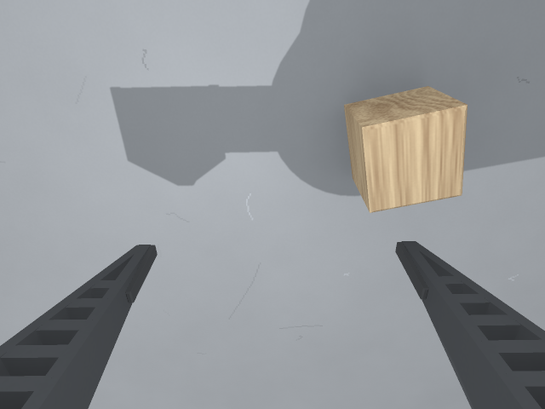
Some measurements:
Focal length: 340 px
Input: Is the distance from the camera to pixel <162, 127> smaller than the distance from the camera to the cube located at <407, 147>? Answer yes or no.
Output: no
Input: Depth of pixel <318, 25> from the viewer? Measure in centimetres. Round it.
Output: 12 cm
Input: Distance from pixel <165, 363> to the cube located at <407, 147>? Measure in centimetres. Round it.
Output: 18 cm
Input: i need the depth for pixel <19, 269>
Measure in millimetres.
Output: 167 mm
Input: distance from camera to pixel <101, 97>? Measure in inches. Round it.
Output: 5 in
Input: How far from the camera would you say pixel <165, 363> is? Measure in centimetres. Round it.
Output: 20 cm
